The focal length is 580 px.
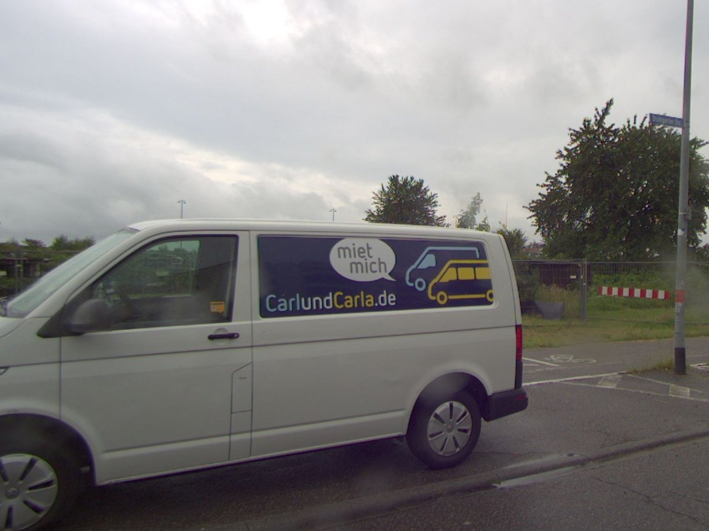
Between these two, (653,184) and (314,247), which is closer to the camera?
(314,247)

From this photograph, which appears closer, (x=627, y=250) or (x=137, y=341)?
(x=137, y=341)

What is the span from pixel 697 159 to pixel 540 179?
11.1 meters

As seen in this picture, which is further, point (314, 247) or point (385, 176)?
point (385, 176)

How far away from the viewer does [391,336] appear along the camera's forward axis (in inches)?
180

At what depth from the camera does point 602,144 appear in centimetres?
3516

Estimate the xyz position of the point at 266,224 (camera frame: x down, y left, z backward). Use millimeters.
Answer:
(-283, 622, -4312)

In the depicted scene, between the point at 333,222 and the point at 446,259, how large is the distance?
103 cm

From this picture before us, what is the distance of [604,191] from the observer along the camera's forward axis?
35.7m

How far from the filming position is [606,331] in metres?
12.5

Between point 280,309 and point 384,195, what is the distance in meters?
71.2

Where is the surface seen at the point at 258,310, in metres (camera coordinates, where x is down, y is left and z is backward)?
(0.30, 0.66, -4.18)

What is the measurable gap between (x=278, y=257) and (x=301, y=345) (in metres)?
0.63

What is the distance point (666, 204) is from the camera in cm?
3273

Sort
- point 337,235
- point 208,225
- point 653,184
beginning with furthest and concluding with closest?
point 653,184 → point 337,235 → point 208,225

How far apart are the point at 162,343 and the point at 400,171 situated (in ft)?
236

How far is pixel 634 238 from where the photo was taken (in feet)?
116

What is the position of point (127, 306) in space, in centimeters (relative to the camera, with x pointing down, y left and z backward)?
(24, 138, -381)

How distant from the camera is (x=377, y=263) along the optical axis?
15.0 ft

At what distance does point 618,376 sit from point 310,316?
5.69 metres

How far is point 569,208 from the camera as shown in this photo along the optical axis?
39800mm

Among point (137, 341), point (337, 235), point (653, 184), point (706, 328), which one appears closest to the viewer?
point (137, 341)

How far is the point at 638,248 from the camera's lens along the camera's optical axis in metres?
34.1
